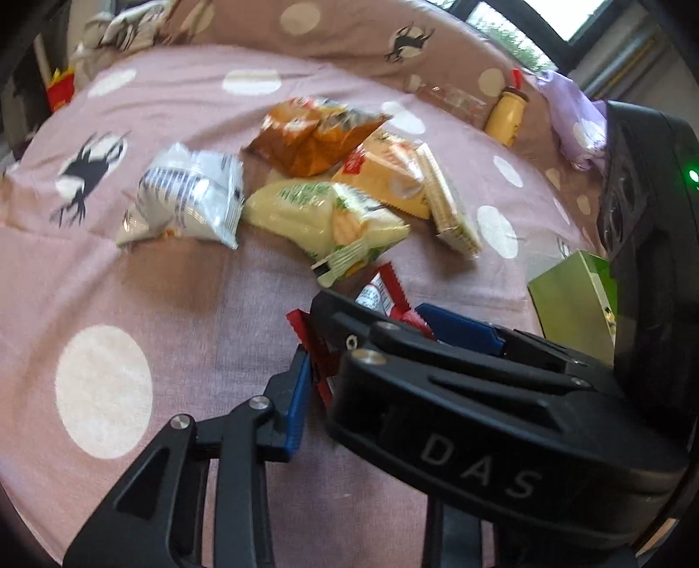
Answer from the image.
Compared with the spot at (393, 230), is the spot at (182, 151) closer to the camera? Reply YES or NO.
YES
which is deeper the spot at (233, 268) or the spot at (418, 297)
the spot at (418, 297)
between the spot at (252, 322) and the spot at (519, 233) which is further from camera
the spot at (519, 233)
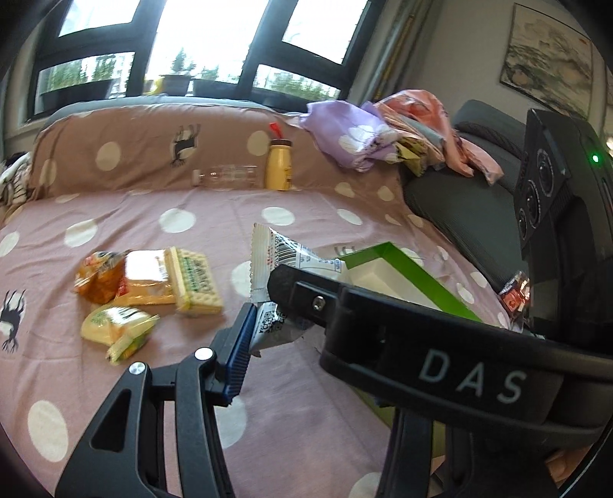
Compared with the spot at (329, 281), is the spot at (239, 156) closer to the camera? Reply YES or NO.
NO
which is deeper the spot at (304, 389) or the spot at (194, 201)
the spot at (194, 201)
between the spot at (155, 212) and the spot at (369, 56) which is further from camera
the spot at (369, 56)
